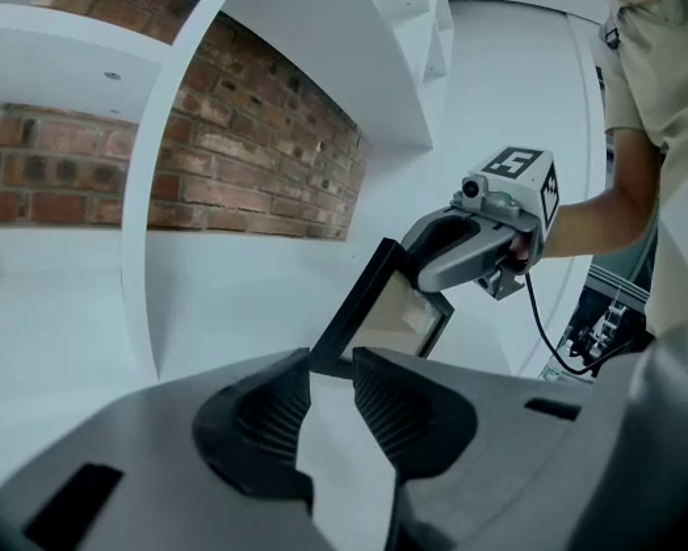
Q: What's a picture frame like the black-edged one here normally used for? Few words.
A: Displaying a photo or artwork
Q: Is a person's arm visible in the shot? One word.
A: Yes
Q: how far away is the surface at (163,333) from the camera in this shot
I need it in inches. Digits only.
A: 6.9
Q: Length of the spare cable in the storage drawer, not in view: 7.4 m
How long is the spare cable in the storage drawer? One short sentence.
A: The spare cable is 7.4 m long.
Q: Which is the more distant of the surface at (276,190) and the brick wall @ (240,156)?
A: surface at (276,190)
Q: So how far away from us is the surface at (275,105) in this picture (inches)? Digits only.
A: 15.0
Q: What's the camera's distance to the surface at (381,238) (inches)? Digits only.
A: 28.4
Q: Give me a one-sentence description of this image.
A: A wrist-camera view past gray gripper jaws shows a person using a second hand-held gripper to hold a black frame near white shelving with exposed brick behind it.
